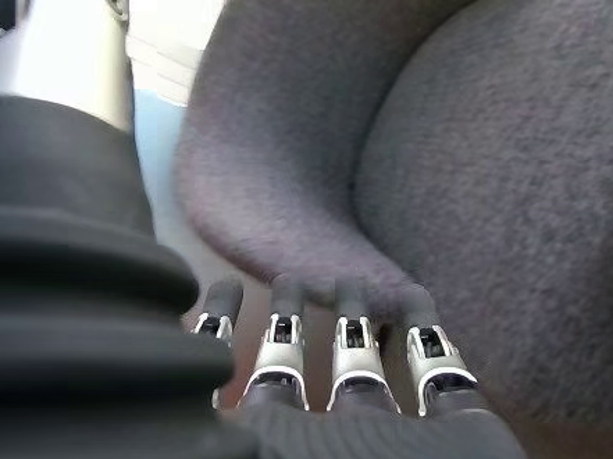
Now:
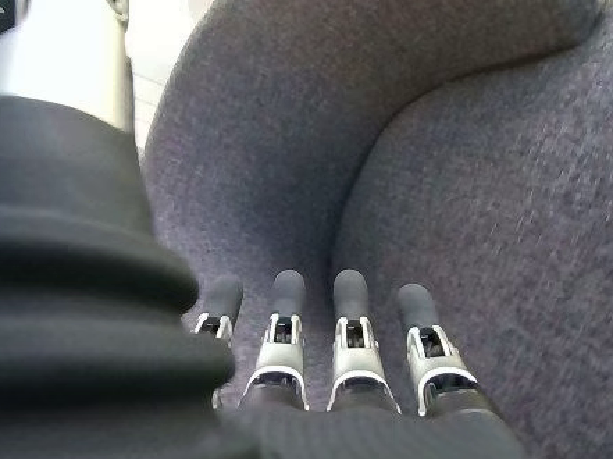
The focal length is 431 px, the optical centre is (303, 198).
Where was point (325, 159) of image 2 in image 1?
[352, 89]
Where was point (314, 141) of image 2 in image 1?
[342, 72]
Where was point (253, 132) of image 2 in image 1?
[288, 64]
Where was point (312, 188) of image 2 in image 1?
[339, 115]
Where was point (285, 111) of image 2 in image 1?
[317, 45]
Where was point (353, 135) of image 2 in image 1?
[377, 67]
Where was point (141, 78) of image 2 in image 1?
[178, 57]
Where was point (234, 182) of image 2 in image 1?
[271, 107]
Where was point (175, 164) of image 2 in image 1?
[220, 91]
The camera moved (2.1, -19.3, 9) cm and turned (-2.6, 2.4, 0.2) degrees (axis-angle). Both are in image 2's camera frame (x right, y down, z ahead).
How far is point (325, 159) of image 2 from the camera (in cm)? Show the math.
In image 1: (352, 89)
Lens distortion: small
Corrected for the turn = (352, 89) rotated by (2.6, -2.4, -0.2) degrees = (334, 68)
Shift in y = 68 - 159 = -91 px
Pixels from centre = 68 - 198 = -130 px
Depth = (focal length * move down - pixels from centre * move ahead) / shift = (431 * (-19.3) - (-130) * 9) / (-91) = (-8318.3 - (-1170)) / (-91) = -7148.3 / (-91) = 78.6 cm
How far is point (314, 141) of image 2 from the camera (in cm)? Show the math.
In image 1: (342, 72)
Lens distortion: small
Corrected for the turn = (342, 72) rotated by (2.6, -2.4, -0.2) degrees = (324, 51)
Shift in y = 51 - 141 = -90 px
Pixels from centre = 51 - 198 = -147 px
Depth = (focal length * move down - pixels from centre * move ahead) / shift = (431 * (-19.3) - (-147) * 9) / (-90) = (-8318.3 - (-1323)) / (-90) = -6995.3 / (-90) = 77.7 cm
